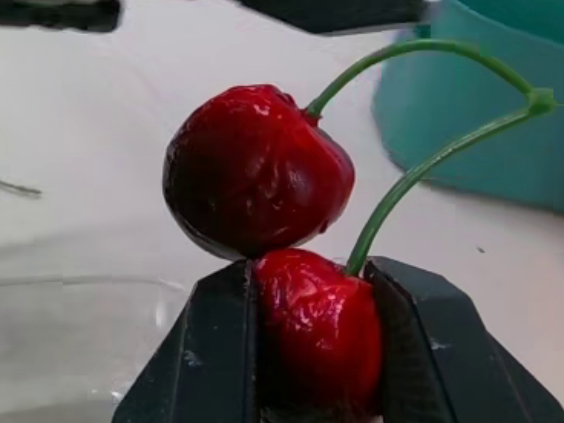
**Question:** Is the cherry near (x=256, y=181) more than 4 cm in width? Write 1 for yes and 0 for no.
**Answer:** 0

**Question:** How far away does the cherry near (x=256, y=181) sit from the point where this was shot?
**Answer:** 9.1 cm

